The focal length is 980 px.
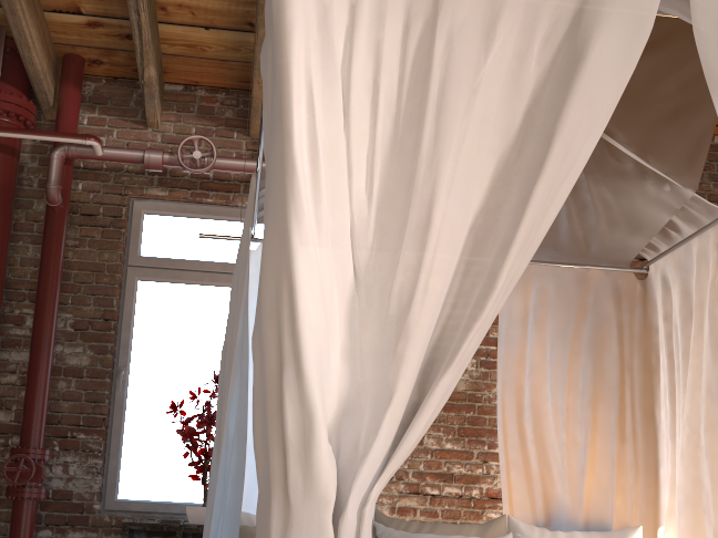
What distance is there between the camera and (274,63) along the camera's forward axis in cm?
212

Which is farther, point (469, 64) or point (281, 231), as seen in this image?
point (469, 64)

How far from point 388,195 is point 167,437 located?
11.9 feet

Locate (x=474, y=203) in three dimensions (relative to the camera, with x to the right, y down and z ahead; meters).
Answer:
(0.25, -0.14, 2.11)

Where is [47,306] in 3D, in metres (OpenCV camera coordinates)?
(-1.65, 0.20, 5.13)

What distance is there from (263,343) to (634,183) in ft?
7.78

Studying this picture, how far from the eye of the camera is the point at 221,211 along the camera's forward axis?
5723 millimetres

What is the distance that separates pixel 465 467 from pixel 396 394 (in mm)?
3674

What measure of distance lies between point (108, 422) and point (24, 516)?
70 centimetres

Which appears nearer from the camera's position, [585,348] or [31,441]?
[585,348]

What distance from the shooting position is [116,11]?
16.7ft

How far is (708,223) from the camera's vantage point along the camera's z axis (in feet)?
12.8

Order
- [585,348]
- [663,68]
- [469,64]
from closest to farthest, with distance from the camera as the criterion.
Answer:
[469,64] < [663,68] < [585,348]

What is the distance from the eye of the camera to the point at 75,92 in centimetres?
547

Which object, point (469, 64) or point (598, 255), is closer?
point (469, 64)

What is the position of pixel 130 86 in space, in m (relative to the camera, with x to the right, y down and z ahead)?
(-1.34, -1.05, 5.77)

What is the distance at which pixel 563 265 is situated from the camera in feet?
14.5

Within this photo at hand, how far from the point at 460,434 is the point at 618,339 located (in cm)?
136

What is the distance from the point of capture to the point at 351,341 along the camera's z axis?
2.03 meters

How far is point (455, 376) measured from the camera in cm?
201

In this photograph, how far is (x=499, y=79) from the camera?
2160mm

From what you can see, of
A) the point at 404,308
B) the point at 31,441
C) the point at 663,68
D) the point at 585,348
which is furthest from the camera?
the point at 31,441

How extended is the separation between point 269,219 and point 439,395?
51cm
